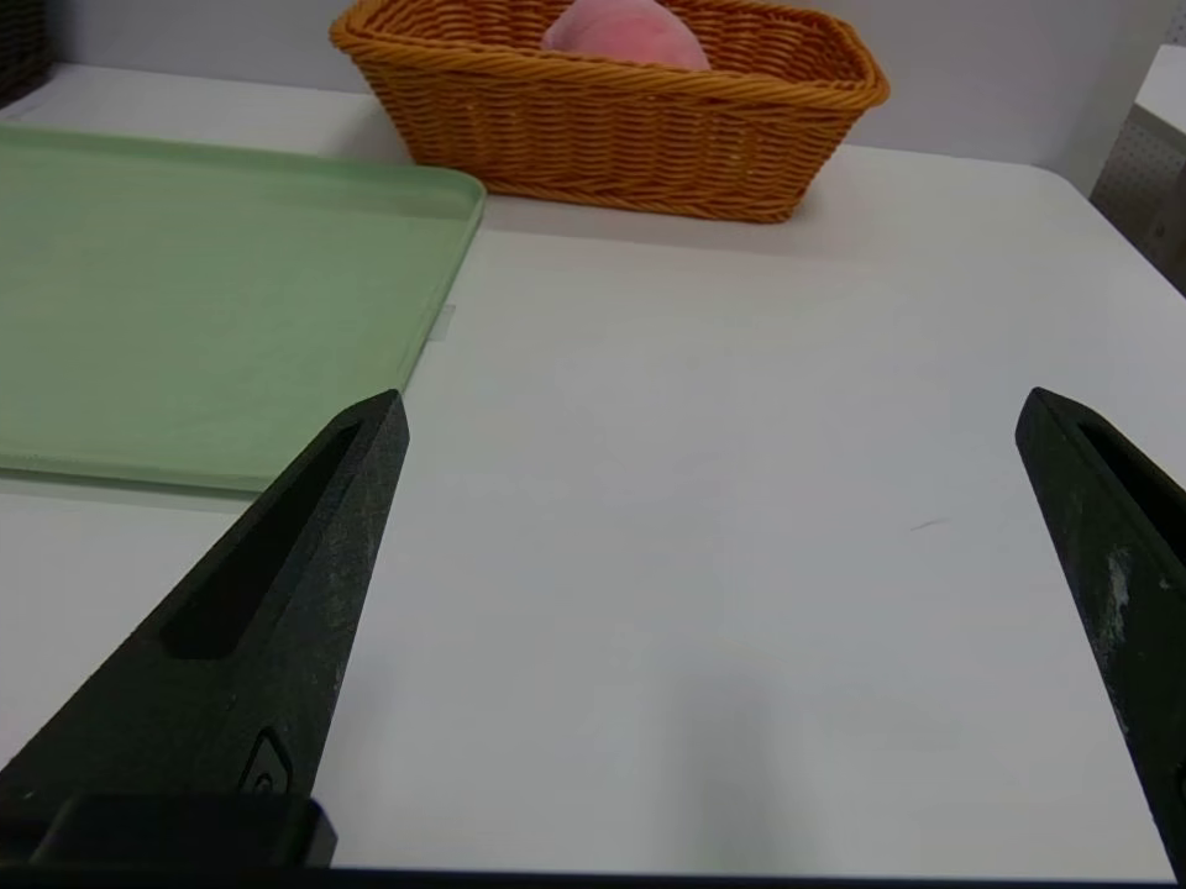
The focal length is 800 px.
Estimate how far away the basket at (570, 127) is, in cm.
42.1
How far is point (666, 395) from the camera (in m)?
0.33
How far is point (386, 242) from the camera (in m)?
0.40
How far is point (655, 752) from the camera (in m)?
0.21
